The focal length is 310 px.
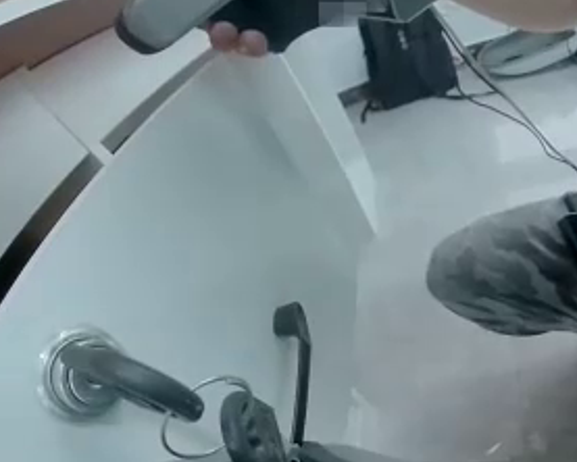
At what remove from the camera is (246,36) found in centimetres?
14.9

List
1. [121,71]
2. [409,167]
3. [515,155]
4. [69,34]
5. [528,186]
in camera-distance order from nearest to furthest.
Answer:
[69,34] → [121,71] → [528,186] → [515,155] → [409,167]

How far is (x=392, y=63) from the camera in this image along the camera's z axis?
51.83 inches

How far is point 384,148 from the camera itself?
4.175 ft

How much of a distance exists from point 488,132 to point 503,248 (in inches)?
36.09

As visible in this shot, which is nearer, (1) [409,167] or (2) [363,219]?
(2) [363,219]

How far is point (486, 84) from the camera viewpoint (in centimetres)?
124.1

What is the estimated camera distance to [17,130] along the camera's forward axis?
0.17 metres

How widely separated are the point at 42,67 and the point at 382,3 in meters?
0.24

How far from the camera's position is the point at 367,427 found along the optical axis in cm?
55.5

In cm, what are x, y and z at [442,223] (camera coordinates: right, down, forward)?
(43.3, -3.0, 84.4)

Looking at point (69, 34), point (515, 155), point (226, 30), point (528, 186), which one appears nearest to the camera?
point (226, 30)

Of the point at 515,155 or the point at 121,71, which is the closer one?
the point at 121,71

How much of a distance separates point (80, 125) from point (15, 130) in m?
0.05

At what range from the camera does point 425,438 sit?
0.49m

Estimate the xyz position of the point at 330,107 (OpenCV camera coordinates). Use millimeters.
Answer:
(133, -405, 1013)

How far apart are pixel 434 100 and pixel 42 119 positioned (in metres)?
1.51

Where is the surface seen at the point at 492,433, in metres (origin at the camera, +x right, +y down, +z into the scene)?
(0.373, 0.352, 0.433)

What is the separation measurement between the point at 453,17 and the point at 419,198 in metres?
1.07

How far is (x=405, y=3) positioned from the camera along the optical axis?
15.2cm

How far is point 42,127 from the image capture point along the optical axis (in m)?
0.19

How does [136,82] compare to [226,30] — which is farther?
[136,82]

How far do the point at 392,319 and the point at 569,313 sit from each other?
466mm
